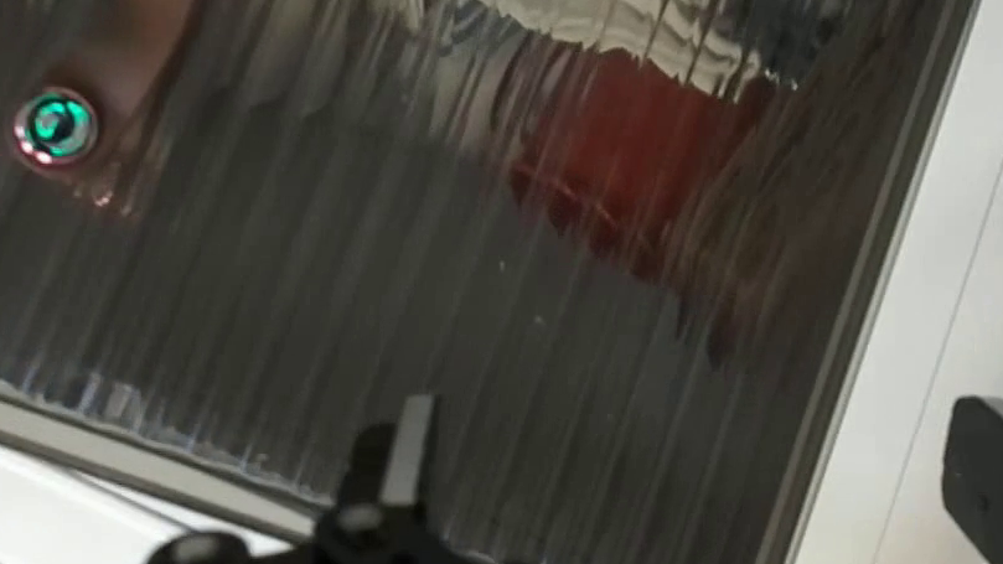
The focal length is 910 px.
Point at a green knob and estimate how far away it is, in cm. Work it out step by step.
Pixel: (60, 118)
Endpoints: (27, 157), (83, 101)
Span in the image = sqrt((83 - 27)^2 + (157 - 101)^2) = 79 px
Real span ≈ 2.5 cm
Depth = focal length * real span / span in the image = 910 * 2.5 / 79 = 28.8 cm
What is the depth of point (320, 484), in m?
0.26
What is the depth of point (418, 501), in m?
0.12
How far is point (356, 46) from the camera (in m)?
0.28
